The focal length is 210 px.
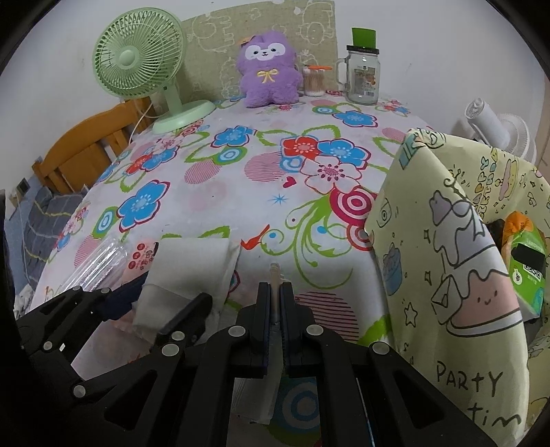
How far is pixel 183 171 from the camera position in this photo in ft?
0.877

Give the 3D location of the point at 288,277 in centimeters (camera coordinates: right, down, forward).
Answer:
(1.1, 3.0, 15.3)

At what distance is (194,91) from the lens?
477 mm

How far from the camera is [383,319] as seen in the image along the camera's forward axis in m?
0.122

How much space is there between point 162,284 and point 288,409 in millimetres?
113

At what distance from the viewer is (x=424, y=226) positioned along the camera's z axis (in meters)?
0.075

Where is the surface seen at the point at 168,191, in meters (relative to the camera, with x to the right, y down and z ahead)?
(-0.132, -0.056, 0.242)

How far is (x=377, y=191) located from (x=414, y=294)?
0.462 ft

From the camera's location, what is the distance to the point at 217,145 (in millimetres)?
300

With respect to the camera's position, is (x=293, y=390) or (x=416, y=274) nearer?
(x=416, y=274)

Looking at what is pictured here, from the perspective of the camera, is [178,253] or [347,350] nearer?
[347,350]

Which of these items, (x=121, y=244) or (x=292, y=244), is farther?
(x=121, y=244)

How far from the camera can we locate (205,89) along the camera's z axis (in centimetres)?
47.5

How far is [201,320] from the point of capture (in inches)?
4.50

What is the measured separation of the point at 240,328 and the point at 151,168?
325 millimetres

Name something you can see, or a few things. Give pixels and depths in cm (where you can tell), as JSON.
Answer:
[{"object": "yellow cartoon-print bag", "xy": [447, 261], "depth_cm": 5.8}, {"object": "green packet", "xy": [526, 272]}, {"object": "thin pale strip", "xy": [274, 272]}]

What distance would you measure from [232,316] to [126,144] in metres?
0.747

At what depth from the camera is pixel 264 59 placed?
336 mm
